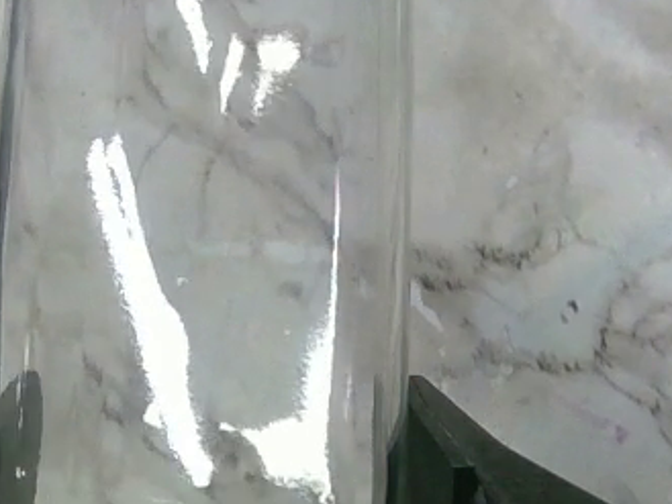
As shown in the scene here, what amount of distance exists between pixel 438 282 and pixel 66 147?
0.570 feet

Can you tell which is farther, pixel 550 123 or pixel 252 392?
pixel 550 123

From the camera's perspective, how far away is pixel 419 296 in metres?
0.270

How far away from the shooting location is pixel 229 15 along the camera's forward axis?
4.43 inches

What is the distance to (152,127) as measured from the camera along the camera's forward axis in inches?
4.31

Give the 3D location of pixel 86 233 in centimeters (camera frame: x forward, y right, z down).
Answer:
(10.7, -3.1, -0.2)

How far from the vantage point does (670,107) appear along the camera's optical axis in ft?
0.823

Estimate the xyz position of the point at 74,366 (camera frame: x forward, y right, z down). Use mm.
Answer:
(106, -32, 14)

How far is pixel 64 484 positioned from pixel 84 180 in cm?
3.8

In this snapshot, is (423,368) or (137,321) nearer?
(137,321)

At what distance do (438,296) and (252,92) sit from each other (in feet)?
0.544

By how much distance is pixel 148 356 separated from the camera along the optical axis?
106 mm

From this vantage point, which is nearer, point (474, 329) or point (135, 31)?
point (135, 31)

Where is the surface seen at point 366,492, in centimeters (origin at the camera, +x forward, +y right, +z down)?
(10.9, 0.3, 3.0)

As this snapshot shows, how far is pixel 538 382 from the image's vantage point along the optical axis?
26.4cm

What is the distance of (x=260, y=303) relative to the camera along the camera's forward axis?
0.353 feet

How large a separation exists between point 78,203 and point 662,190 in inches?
7.44

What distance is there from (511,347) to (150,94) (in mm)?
178

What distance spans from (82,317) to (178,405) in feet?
0.052

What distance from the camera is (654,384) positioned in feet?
0.842

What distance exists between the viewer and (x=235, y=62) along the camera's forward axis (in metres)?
0.112
